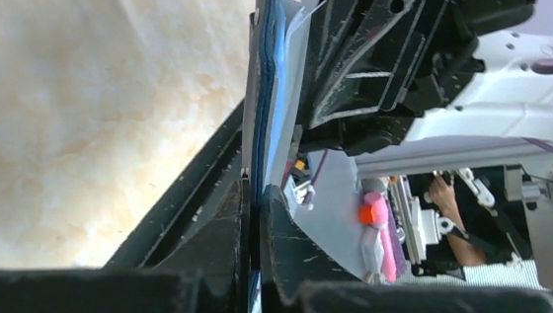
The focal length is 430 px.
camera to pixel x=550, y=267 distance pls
It's 103.5 cm away.

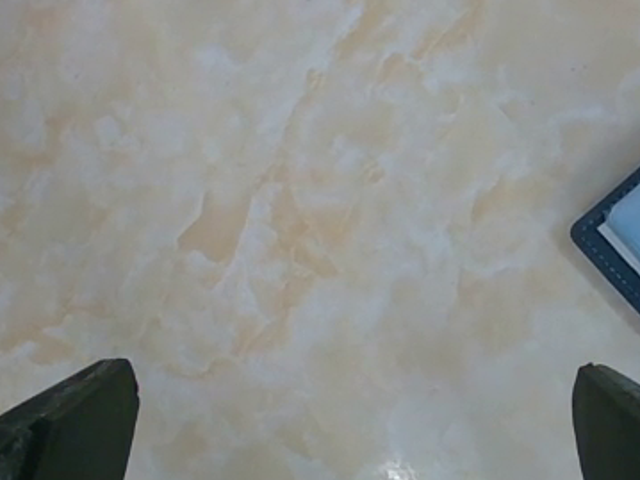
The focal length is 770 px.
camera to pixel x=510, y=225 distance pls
It's 29.3 cm away.

